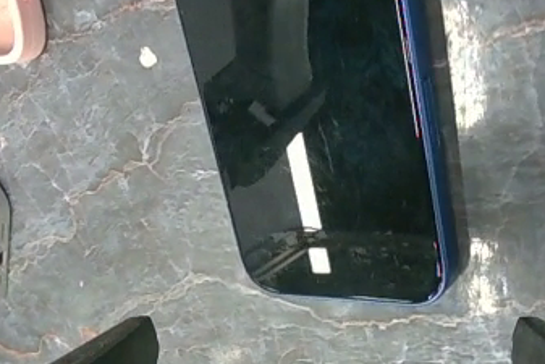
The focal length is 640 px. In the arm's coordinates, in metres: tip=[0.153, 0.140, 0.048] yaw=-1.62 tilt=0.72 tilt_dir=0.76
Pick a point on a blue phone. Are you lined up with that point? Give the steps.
Blue phone: at (314, 76)
Where the gripper would land if it went straight down: (393, 279)
Gap right in the image ~ -0.024 m
Gap up in the image ~ 0.053 m
Image right, in the arm's axes = (cos(yaw), sin(yaw)) = (cos(-1.62), sin(-1.62)) = (-0.049, -0.999)
Image up, in the arm's axes = (-sin(yaw), cos(yaw)) = (0.999, -0.049)
Move = gap right * image right + gap up * image up = -0.024 * (-0.049, -0.999) + 0.053 * (0.999, -0.049) = (0.054, 0.021) m
New position = tip + move = (0.153, 0.140) + (0.054, 0.021) = (0.207, 0.161) m
Length of the move = sqrt(0.054**2 + 0.021**2) = 0.058 m
Lined up (within 0.02 m)? 0.058 >= 0.02, so no
